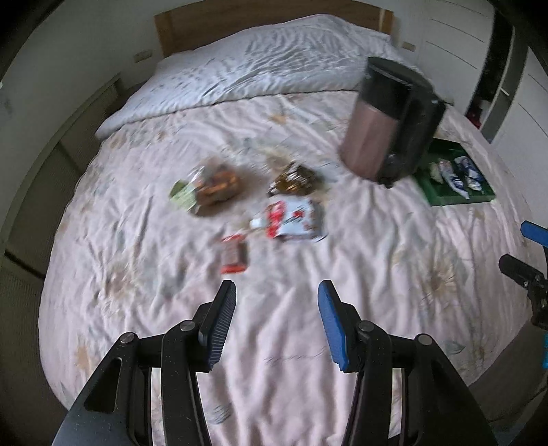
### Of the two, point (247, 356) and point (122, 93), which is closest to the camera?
Point (247, 356) is in front.

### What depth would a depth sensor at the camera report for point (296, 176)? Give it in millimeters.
Its depth is about 335 mm.

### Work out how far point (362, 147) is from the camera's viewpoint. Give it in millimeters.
362 mm from the camera.

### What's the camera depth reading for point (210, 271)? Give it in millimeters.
It's about 302 mm away.

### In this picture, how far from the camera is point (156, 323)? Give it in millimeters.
Approximately 253 mm.

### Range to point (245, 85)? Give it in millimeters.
Looks like 565 mm.

